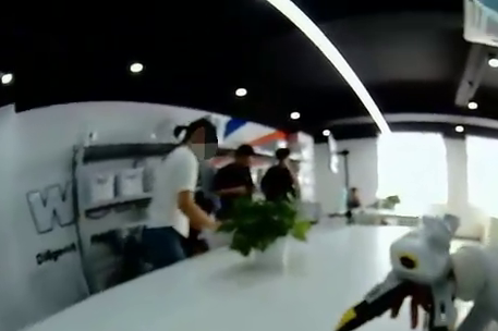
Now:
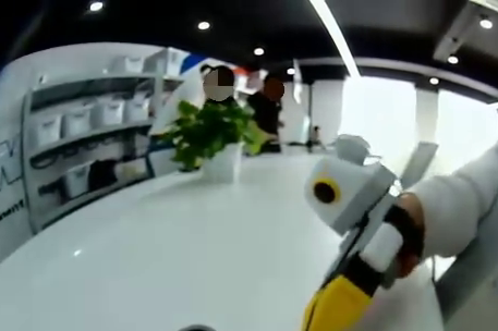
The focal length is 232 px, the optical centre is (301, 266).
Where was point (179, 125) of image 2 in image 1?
[234, 219]
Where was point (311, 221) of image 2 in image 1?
hidden
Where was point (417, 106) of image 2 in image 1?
[447, 156]
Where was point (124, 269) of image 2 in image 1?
out of view
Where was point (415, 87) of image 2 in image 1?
[443, 137]
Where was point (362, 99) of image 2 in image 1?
[395, 156]
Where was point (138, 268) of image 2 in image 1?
out of view
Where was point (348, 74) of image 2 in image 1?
[379, 131]
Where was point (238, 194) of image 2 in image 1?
[288, 288]
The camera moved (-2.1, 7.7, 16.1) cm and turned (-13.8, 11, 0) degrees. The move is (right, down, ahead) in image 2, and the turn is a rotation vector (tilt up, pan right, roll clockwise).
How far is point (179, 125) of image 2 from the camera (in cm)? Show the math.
Match in image 1: (234, 219)
Lens distortion: too large to triangulate
Depth by eye ≈ 56.9 cm
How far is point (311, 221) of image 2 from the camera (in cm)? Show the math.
Match in image 1: hidden, so can't triangulate
Depth by eye ≈ 38.2 cm
